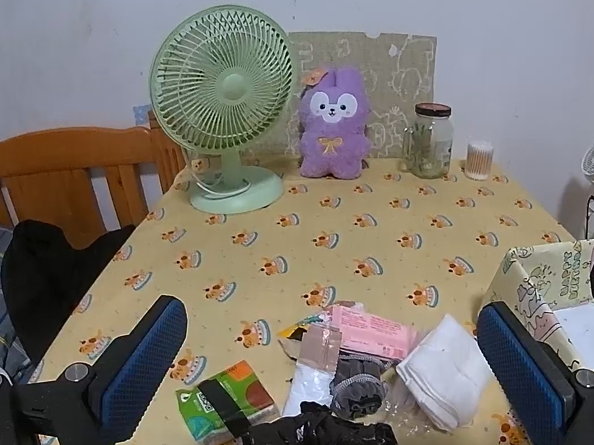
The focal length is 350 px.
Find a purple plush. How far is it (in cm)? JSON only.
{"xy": [334, 108], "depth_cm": 64.2}
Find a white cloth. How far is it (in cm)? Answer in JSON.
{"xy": [447, 371], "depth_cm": 23.1}
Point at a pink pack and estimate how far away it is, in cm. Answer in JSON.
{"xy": [365, 333], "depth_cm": 28.1}
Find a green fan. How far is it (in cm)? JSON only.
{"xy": [224, 72], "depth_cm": 41.5}
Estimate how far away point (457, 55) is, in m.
0.68
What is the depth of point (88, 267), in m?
0.73
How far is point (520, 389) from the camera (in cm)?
7.3
